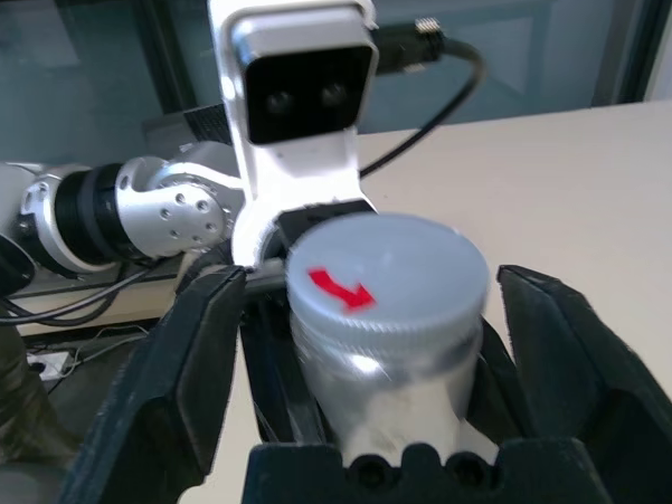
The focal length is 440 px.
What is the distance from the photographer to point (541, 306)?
0.099 metres

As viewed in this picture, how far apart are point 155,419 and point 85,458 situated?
0.040 feet

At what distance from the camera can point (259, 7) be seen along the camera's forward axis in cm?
13.5

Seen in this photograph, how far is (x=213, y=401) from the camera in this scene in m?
0.096

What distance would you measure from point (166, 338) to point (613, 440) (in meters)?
0.085

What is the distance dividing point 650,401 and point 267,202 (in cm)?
13.1

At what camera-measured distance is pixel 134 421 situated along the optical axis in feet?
0.234

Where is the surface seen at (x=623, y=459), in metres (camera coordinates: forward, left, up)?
(0.075, -0.050, -0.036)

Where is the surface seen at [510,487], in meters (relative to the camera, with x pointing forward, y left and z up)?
(0.055, -0.022, -0.030)

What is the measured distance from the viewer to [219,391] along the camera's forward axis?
101 millimetres

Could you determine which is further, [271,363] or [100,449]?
[271,363]

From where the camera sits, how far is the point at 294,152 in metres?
0.165

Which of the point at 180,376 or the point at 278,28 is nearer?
the point at 180,376

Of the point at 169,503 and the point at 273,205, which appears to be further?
the point at 273,205

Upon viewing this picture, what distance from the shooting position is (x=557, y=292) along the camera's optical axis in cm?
9.8

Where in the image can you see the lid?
(388, 279)

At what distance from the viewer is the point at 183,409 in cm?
7.9

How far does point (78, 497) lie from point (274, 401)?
0.217 ft
